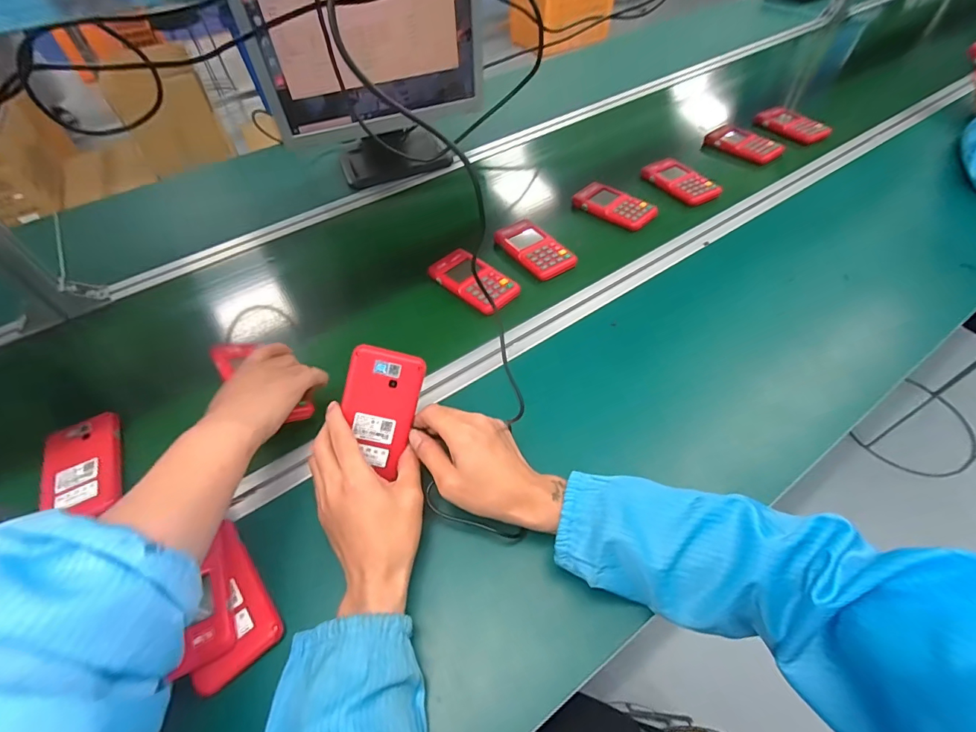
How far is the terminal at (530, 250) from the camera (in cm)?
66.8
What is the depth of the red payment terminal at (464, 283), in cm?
63.2
